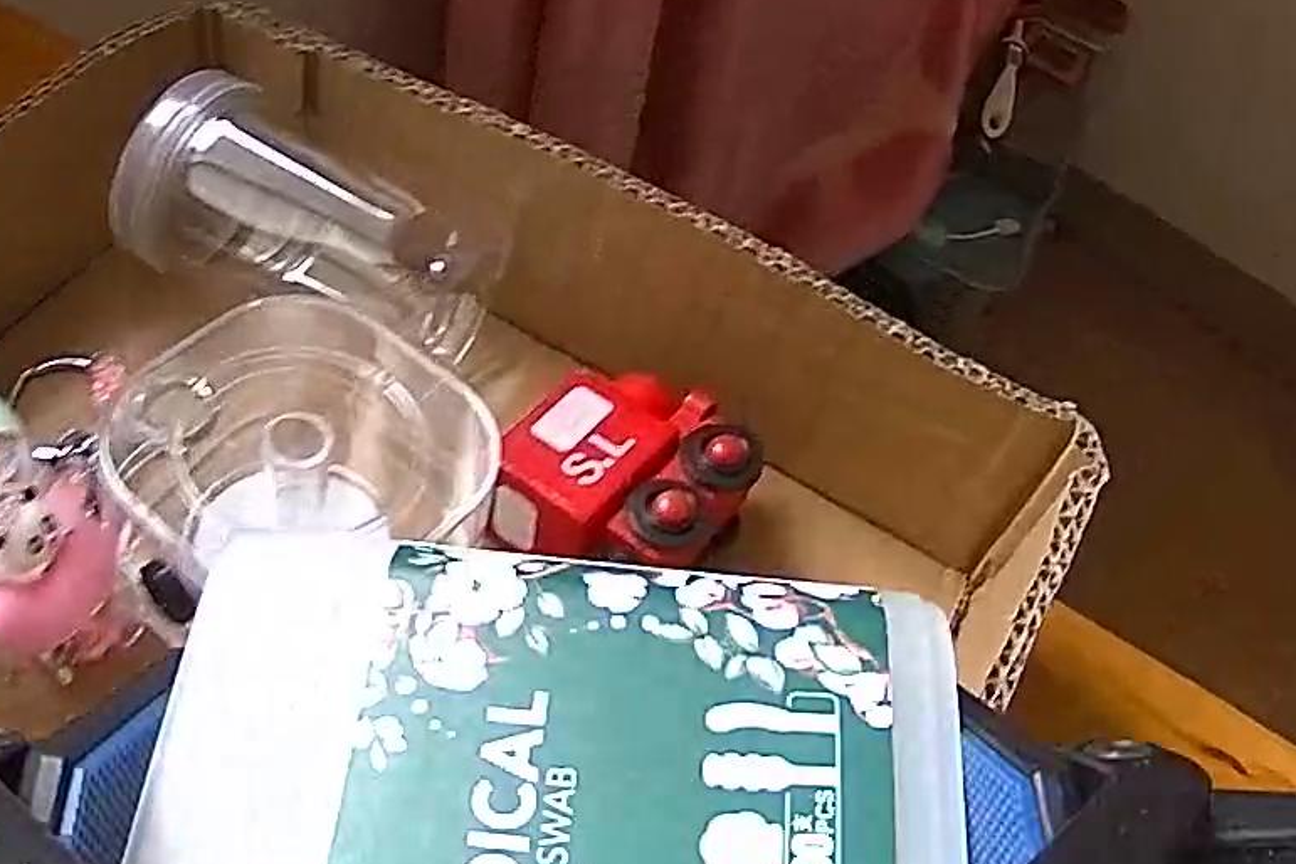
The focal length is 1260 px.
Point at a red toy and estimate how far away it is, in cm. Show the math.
Position in the image: (611, 468)
Edges: (501, 454), (753, 483)
Span in the image = √((753 - 501)² + (483 - 454)²) = 254 px
True span ≈ 5.5 cm
Depth = focal length · true span / span in the image = 1260 · 5.5 / 254 = 27.3 cm
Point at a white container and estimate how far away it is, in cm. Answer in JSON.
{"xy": [432, 779], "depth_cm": 10.0}
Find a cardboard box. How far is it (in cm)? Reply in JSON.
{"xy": [918, 476], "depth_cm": 28.4}
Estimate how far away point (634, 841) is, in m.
0.097
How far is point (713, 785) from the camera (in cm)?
10.1
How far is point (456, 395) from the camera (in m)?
0.263
